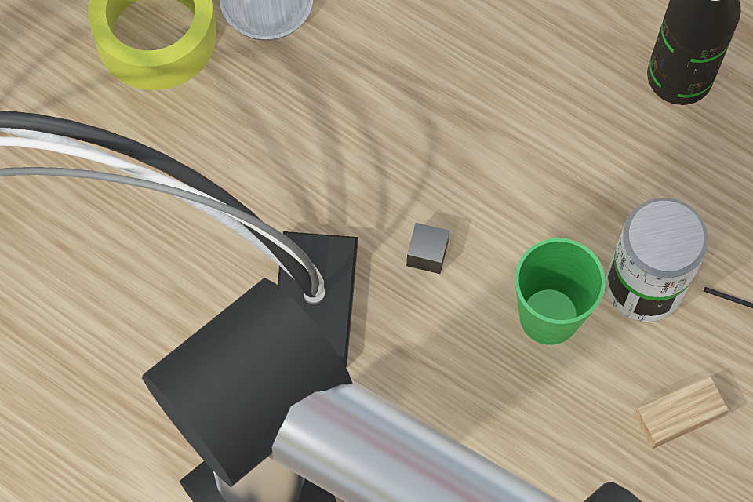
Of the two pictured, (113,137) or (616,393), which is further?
(616,393)

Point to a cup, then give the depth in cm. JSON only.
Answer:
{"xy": [557, 289], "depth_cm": 155.7}

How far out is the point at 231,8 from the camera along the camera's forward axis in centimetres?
163.8

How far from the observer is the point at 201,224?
158.3 centimetres

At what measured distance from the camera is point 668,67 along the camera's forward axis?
5.145ft

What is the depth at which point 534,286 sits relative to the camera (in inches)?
60.85

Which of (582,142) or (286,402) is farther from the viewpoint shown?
(582,142)

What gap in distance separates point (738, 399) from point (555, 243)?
0.206 metres

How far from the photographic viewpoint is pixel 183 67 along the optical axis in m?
1.599

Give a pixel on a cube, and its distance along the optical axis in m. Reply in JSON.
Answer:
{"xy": [427, 248], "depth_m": 1.546}

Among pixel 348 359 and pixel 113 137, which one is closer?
pixel 113 137

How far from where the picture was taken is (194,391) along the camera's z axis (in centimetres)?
102.2

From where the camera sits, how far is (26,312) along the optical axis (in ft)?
5.106

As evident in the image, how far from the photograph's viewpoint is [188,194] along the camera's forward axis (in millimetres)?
1336

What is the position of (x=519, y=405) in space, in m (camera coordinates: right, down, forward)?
(0.117, 0.126, 1.531)

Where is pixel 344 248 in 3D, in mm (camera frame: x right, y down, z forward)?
(-26, -2, 1549)

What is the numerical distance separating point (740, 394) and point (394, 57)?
1.359 feet

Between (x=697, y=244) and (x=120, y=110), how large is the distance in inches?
20.13

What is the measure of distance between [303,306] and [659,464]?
1.033 feet
